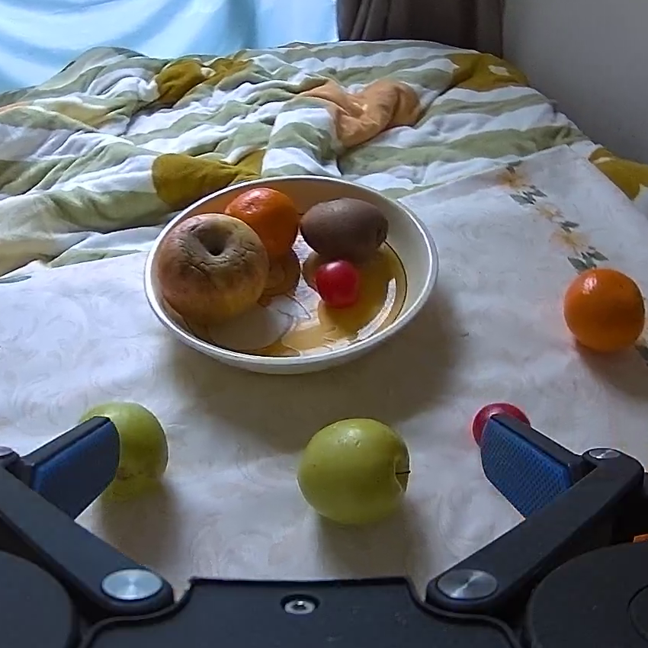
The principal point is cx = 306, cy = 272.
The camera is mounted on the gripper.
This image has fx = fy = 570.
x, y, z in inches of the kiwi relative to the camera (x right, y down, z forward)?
(1.2, -1.7, 15.1)

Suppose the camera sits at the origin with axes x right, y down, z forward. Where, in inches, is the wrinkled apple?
(-2.0, -0.5, 12.9)

